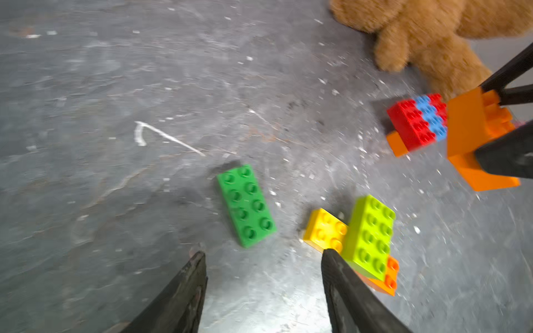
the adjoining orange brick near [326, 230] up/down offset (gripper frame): 0.050 m down
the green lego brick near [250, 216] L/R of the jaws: left
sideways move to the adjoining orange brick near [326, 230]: 0.058 m right
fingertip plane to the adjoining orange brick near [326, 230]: 0.068 m
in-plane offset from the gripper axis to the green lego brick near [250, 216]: 0.013 m left / 0.028 m down
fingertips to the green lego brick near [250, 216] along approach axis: 0.062 m
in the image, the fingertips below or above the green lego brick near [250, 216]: below
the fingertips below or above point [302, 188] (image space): below
